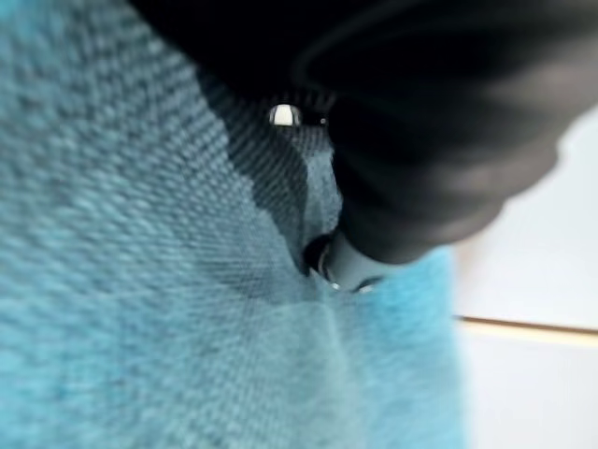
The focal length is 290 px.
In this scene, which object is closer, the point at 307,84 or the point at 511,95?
the point at 511,95

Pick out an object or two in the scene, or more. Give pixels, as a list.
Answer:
- cloth (141, 309)

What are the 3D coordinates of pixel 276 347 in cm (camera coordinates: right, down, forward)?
(-1.2, 4.5, 12.3)

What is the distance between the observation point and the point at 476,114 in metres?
0.053

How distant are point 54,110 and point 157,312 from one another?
0.050 meters

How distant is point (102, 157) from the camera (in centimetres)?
6.5

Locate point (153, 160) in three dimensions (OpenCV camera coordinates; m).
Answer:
(-0.036, -0.019, 0.070)

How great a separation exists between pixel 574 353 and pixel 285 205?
861 millimetres

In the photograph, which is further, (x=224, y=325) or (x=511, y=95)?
(x=224, y=325)

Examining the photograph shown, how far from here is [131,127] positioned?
6.6cm

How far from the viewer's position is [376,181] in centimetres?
7.1

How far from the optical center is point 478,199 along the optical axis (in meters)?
0.068

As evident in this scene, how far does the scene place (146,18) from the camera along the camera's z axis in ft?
0.206

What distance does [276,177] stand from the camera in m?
0.106

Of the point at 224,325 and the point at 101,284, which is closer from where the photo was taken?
the point at 101,284

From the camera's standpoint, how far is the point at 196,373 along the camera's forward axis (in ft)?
0.289

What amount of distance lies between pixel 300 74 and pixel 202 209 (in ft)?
0.144

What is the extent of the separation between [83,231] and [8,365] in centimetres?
2.9
